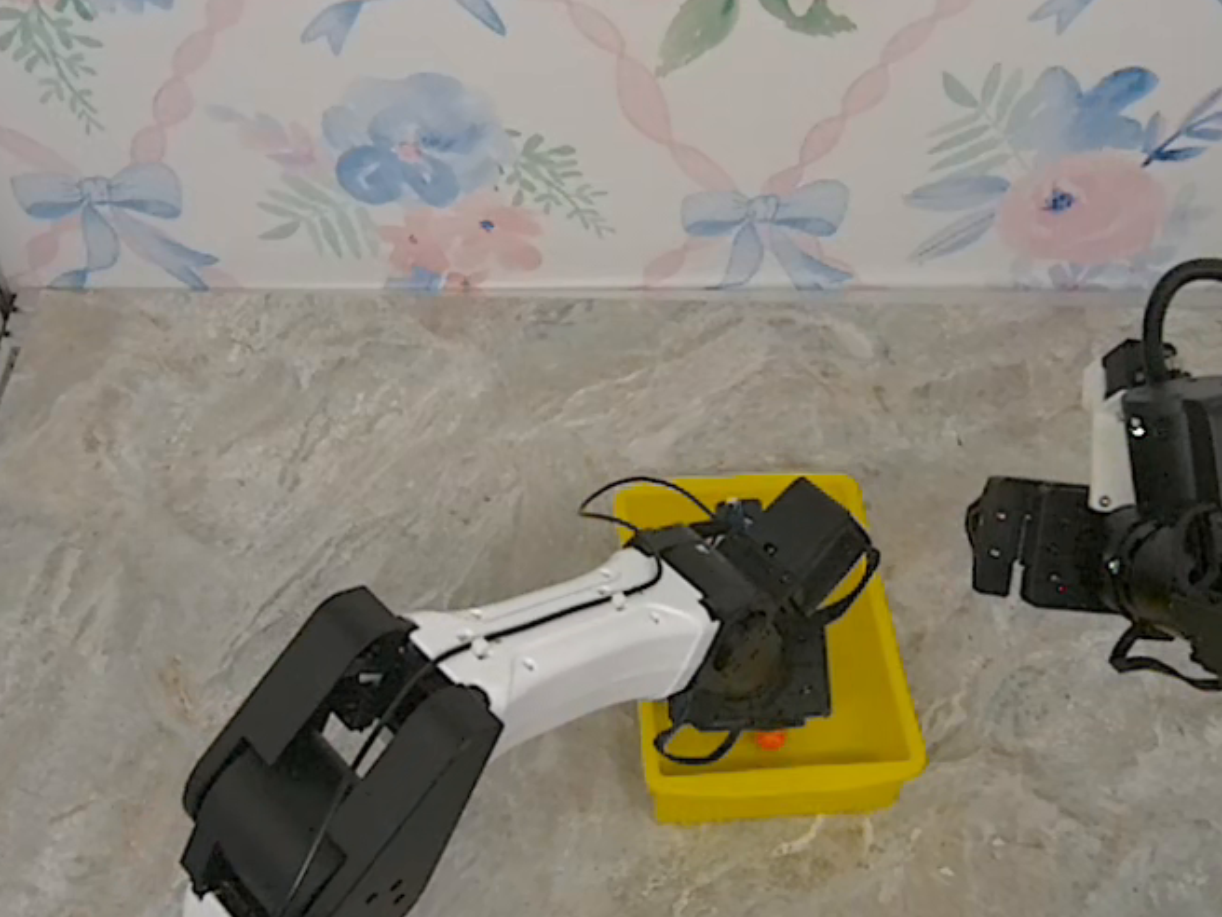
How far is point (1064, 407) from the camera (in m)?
1.152
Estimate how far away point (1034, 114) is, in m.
1.120
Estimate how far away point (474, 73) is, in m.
1.084
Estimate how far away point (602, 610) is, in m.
0.644
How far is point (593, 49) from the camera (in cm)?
107.0
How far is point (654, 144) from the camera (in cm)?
114.3
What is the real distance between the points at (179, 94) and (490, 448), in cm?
37.3
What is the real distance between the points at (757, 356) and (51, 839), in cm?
66.3
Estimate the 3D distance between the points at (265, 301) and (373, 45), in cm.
26.7
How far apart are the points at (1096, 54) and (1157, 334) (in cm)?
46.2
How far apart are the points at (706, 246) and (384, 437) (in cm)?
33.0
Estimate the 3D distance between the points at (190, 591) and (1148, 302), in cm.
69.6
